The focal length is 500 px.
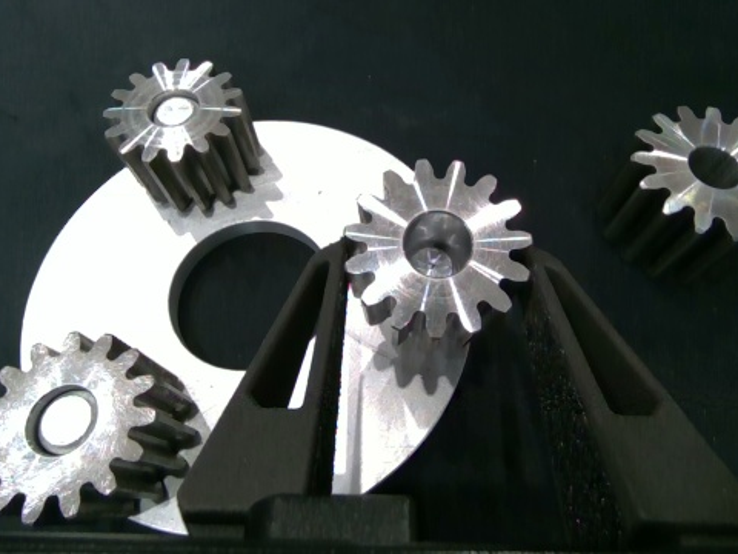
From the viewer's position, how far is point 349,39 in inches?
8.17

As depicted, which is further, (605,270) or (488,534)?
(605,270)

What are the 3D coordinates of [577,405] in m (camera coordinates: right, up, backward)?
(0.034, -0.021, -0.080)

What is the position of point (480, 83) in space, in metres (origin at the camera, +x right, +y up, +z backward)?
(0.044, 0.077, -0.196)

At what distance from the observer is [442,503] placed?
0.433 ft

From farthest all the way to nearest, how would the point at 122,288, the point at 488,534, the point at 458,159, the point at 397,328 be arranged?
1. the point at 458,159
2. the point at 122,288
3. the point at 488,534
4. the point at 397,328

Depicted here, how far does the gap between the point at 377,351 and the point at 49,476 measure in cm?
7.9

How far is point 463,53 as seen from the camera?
8.01 inches

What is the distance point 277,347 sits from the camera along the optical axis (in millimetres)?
91

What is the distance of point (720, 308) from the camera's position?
0.506 feet

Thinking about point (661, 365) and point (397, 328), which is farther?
point (661, 365)

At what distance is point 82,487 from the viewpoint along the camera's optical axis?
0.11 m

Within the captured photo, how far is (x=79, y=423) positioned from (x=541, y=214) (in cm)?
14.7

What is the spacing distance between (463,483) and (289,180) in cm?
10.6

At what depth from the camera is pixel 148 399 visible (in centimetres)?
11.6

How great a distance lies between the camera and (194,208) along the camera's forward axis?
16.0cm

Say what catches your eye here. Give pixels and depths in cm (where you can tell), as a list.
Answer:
- smaller gear (437, 246): 11.6 cm
- white ring plate (99, 256)

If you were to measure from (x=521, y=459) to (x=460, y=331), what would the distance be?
5.1 cm
